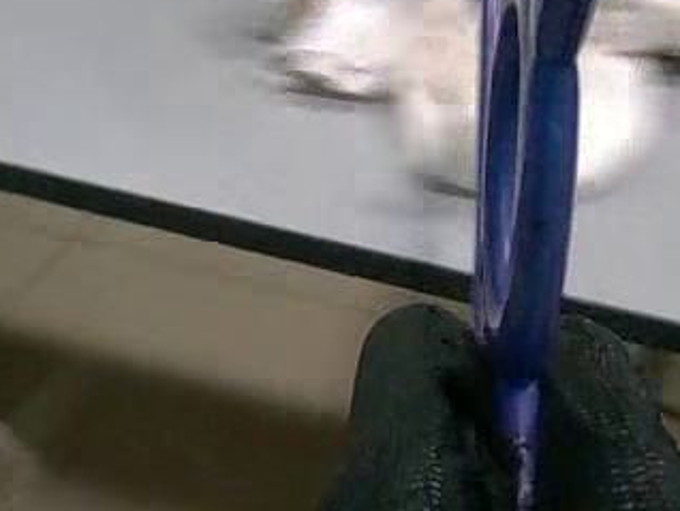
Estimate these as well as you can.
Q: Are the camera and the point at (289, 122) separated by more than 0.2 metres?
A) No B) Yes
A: B
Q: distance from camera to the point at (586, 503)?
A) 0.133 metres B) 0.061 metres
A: B
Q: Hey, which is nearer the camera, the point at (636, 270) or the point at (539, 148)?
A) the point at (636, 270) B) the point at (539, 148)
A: B
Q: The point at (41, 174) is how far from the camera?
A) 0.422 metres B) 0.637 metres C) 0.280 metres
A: A
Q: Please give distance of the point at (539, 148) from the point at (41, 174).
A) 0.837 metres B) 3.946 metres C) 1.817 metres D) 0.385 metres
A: D
